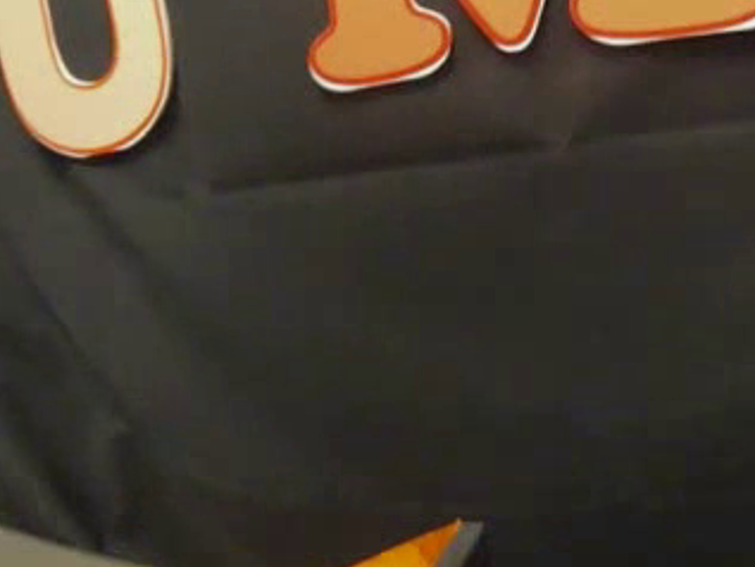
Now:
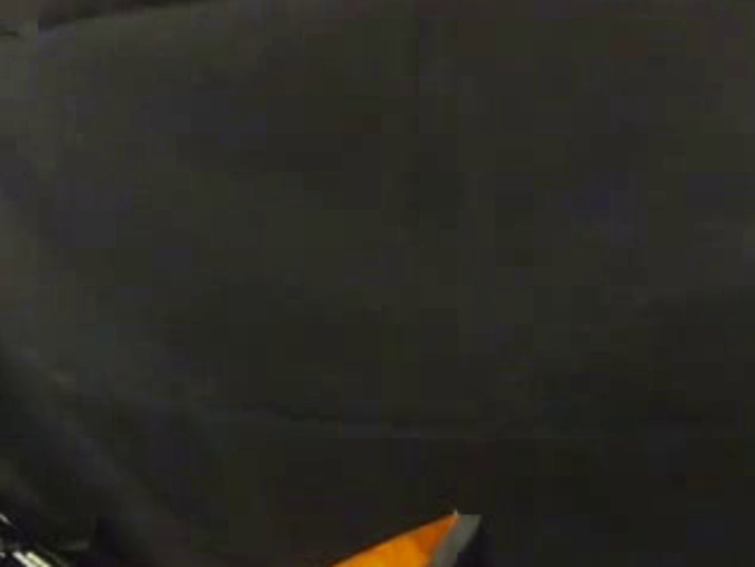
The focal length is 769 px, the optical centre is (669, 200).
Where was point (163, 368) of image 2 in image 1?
[321, 468]
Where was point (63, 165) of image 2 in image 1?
[229, 302]
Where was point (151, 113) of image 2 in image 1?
[314, 260]
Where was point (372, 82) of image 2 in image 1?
[502, 232]
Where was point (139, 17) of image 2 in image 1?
[298, 185]
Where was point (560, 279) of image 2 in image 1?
[660, 374]
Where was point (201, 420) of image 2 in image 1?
[354, 511]
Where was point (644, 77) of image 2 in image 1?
[710, 216]
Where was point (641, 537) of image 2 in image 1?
out of view
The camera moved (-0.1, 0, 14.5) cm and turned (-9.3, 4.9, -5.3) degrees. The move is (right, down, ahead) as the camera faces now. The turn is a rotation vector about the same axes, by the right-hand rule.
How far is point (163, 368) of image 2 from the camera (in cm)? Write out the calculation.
In image 1: (321, 468)
Lens distortion: too large to triangulate
Depth ≈ 53.2 cm
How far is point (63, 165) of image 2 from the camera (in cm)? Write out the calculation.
In image 1: (229, 302)
Lens distortion: too large to triangulate
Depth ≈ 44.8 cm
